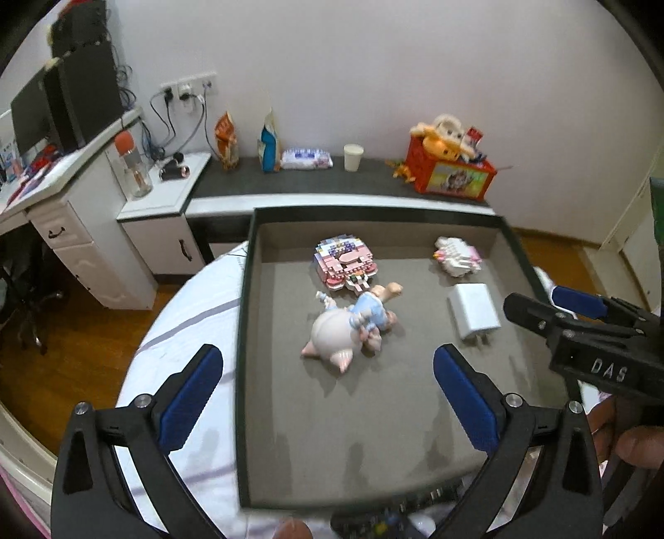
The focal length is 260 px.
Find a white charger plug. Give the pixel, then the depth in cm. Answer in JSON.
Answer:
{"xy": [473, 311], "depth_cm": 20.5}

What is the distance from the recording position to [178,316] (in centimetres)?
21.1

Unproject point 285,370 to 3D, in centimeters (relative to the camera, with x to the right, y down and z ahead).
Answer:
(-3.2, 7.7, 19.1)

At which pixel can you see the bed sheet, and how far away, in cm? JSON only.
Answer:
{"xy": [183, 332], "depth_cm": 20.2}

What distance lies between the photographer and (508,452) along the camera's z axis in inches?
1.66

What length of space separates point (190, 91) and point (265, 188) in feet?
1.714

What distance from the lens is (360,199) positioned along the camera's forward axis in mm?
825

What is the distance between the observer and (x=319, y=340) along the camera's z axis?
0.178 m

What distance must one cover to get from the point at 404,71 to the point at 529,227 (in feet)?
4.628

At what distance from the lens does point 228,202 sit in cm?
78.3

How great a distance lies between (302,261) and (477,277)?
0.652 feet

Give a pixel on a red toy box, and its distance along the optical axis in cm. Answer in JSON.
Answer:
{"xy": [452, 170], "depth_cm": 80.4}

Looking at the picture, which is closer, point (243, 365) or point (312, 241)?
point (243, 365)

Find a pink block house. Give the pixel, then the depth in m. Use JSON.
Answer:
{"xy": [345, 265], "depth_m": 0.227}

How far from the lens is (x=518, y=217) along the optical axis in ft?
4.263

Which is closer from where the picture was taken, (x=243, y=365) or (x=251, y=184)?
(x=243, y=365)

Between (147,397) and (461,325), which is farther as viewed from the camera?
(461,325)

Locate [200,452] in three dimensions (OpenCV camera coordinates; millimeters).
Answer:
(-96, 138, 142)

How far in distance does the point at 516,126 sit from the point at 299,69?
3.335 feet

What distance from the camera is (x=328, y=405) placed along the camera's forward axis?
17.6cm

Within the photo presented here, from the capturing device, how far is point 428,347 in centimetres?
20.7

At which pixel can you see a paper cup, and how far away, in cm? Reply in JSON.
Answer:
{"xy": [354, 157], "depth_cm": 88.2}

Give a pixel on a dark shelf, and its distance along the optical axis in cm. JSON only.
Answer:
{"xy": [374, 178], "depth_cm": 91.2}
